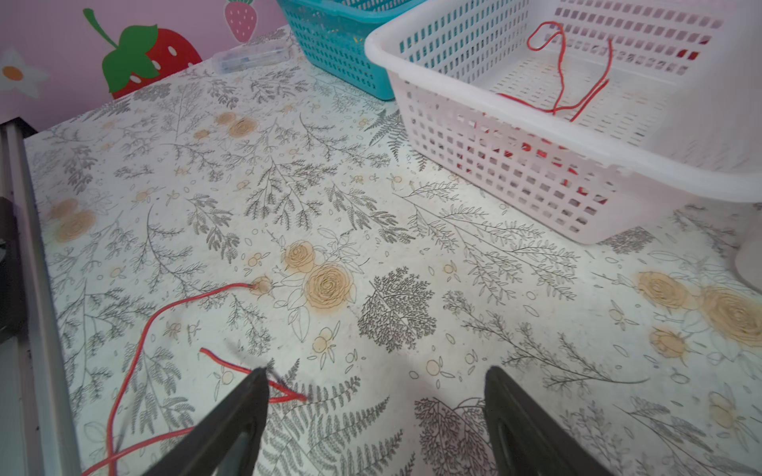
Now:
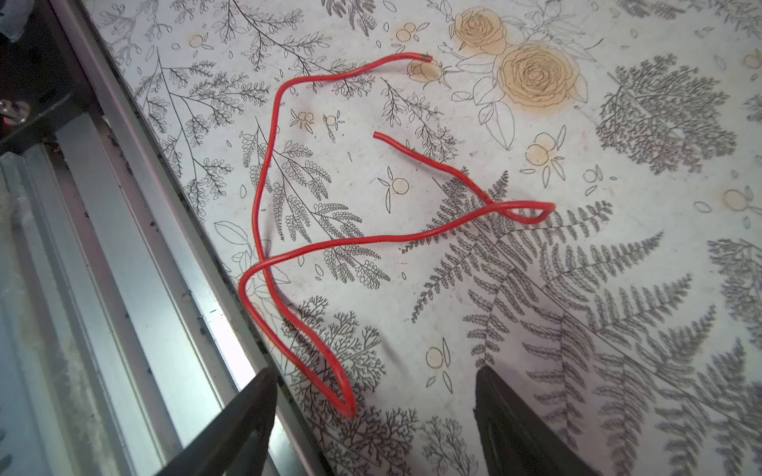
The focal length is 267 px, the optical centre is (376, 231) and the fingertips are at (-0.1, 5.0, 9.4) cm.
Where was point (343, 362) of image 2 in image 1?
out of view
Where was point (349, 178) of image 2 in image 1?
[193, 374]
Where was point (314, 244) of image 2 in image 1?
[155, 436]
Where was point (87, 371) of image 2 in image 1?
out of view
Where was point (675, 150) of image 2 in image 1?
[402, 334]
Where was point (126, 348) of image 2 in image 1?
out of view
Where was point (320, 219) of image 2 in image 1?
[165, 411]
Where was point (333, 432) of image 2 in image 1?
out of view
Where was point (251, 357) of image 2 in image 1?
out of view
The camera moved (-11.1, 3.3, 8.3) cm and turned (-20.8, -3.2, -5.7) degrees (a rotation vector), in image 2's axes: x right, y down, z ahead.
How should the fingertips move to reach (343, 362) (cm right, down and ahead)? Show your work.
Match in image 1: out of view, so can't triangulate
Depth ≈ 11.3 cm
Right of the camera ≈ -1.4 cm
Down from the camera ≈ 5.2 cm
Offset = (right, down, depth) − fingertips = (-1.4, 5.2, 11.3) − (-0.1, 5.0, 9.4) = (-1.3, 0.2, 1.9) cm
Is that point where the fingertips would close? no
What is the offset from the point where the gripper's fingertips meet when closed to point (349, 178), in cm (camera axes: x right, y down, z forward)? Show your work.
Match in image 1: (193, 374)
Lens distortion: small
Without the rotation = (193, 374) rotated by (20.8, 3.2, 5.7) degrees = (224, 248)
Shift in x = 224 − 349 = -125 px
Pixels from centre = 224 − 376 = -152 px
Depth = (focal length × move right − pixels from centre × move ahead) / shift = (267 × (-11.1) − (-152) × 8.3) / (-125) = (-2963.7 − (-1261.6)) / (-125) = -1702.1 / (-125) = 13.6 cm
Right of the camera ≈ -1.4 cm
Down from the camera ≈ -2.5 cm
Offset = (right, down, depth) − fingertips = (-1.4, -2.5, 13.6) − (-0.1, 5.0, 9.4) = (-1.3, -7.5, 4.2) cm
Is that point where the fingertips would close? no
